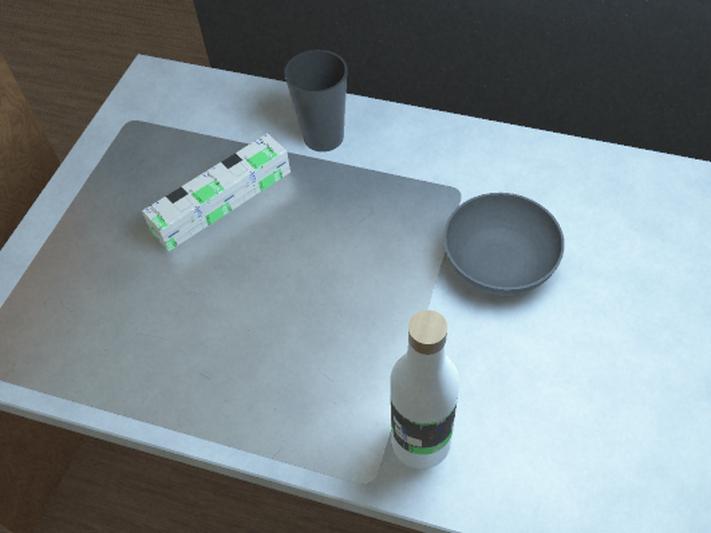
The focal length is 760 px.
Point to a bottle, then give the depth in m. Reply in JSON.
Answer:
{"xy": [423, 394], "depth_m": 0.630}

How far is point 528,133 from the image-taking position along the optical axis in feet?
3.290

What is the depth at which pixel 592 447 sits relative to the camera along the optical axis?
76.0 centimetres

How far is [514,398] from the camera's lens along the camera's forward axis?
0.794m

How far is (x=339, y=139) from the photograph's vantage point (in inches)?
39.19

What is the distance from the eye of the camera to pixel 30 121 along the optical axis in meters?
1.349

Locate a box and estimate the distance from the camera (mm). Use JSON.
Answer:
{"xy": [217, 192], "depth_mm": 914}

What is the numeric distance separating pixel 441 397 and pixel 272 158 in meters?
0.425

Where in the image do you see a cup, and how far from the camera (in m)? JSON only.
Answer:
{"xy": [323, 105], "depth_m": 0.920}

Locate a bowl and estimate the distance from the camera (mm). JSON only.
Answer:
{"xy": [504, 243], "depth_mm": 900}

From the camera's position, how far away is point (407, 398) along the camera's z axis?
0.640 m

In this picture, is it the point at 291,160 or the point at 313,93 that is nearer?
the point at 313,93

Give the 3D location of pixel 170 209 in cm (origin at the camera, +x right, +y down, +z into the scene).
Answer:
(-21.6, -6.7, 90.2)

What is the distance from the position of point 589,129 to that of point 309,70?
518 mm

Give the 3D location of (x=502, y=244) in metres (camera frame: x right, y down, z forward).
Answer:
(0.174, -0.026, 0.899)

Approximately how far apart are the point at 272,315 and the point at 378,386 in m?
0.148

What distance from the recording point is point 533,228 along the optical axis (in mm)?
890

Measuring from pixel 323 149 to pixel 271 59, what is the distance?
404 mm

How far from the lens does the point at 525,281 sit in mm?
863
